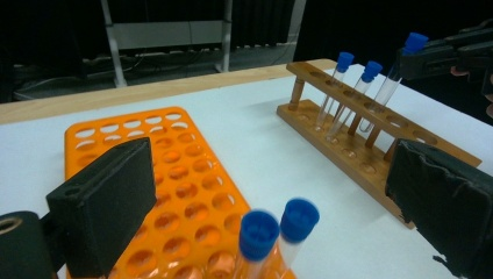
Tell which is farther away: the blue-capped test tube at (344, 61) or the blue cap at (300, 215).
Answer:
The blue-capped test tube sits farther back.
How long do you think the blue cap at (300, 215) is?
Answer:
That's around 2.1 centimetres.
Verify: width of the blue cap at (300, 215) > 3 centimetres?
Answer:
no
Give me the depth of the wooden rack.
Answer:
The camera is 33.2 centimetres from the wooden rack.
